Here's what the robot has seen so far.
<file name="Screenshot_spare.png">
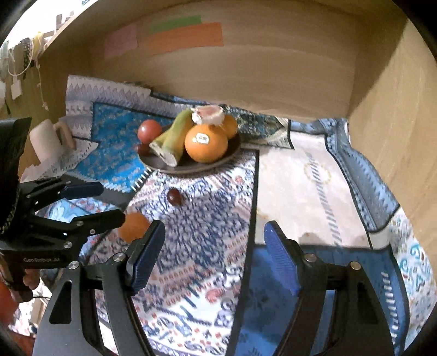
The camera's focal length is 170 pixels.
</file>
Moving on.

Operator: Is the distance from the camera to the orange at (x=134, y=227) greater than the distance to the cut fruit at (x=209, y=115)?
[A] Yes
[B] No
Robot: B
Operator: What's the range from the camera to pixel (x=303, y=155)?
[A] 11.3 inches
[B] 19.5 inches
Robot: A
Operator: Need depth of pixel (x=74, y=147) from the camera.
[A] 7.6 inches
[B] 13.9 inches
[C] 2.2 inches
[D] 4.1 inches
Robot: B
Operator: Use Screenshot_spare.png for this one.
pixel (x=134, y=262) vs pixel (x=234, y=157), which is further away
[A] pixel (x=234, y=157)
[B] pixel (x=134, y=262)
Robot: A
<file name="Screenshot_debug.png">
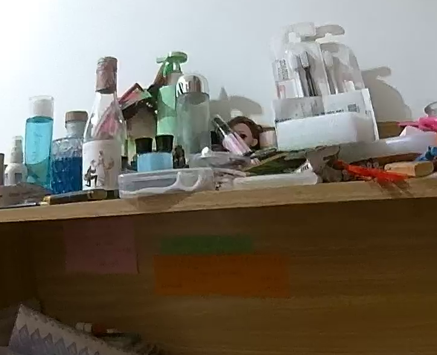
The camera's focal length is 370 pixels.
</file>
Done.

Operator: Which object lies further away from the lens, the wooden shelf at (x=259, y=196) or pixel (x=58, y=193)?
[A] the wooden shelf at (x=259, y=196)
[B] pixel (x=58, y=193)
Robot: B
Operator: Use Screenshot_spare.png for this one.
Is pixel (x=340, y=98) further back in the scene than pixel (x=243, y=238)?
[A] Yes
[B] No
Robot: A
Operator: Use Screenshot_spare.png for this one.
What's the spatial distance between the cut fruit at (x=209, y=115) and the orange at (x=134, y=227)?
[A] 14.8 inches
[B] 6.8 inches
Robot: B
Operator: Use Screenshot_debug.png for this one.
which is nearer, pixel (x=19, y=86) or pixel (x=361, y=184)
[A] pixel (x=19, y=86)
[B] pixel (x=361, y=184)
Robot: B
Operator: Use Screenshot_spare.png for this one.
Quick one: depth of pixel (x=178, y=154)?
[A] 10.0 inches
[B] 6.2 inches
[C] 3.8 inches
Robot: A
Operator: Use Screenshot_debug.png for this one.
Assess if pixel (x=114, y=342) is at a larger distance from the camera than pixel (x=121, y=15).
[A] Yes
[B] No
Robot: B
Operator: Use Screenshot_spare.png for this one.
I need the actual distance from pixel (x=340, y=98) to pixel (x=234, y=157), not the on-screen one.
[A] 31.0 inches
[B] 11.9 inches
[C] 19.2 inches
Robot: B
